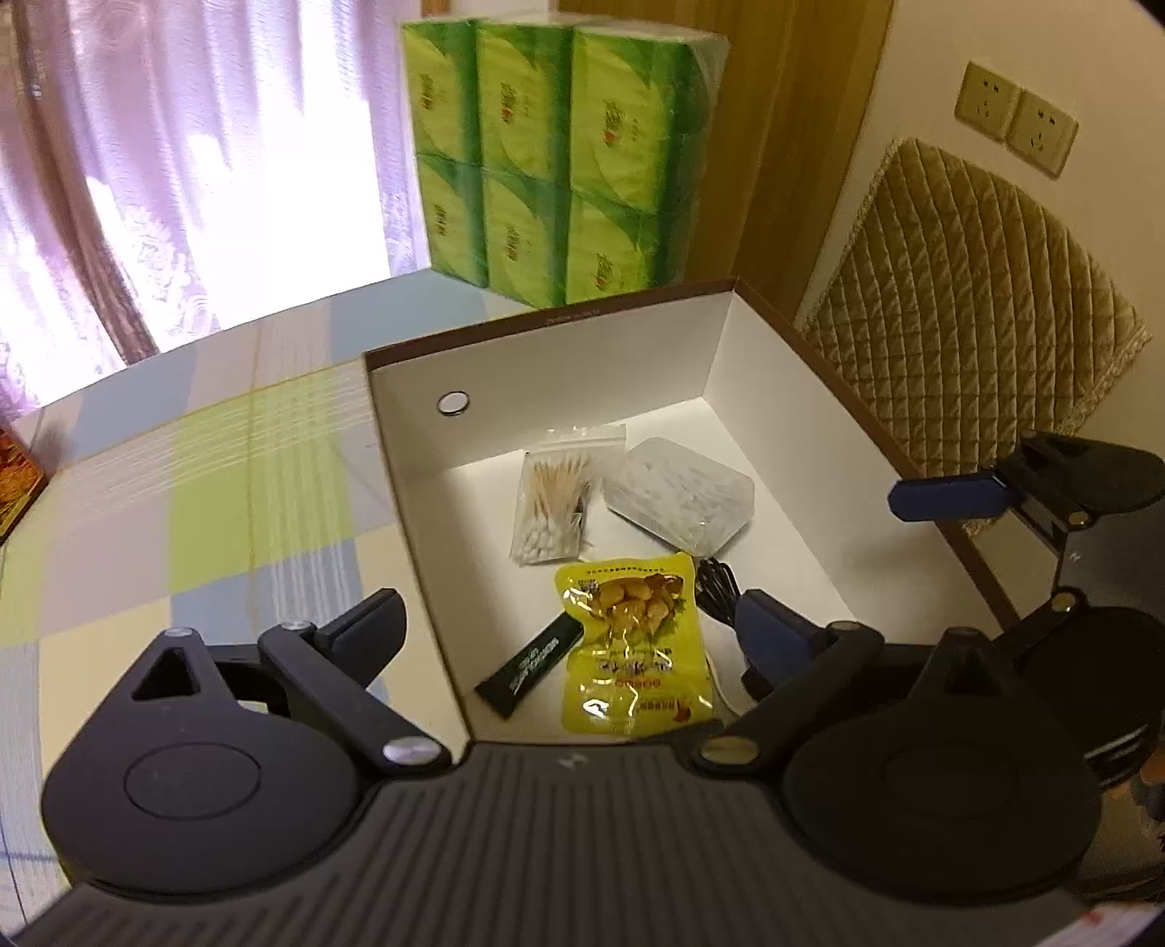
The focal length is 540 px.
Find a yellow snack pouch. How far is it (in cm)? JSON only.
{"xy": [632, 645], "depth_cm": 27.7}
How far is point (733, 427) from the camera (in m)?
0.394
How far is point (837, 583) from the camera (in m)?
0.322
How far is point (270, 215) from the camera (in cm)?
106.3
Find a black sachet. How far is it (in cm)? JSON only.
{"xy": [528, 667], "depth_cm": 27.7}
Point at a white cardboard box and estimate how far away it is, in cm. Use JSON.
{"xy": [718, 358], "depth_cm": 38.4}
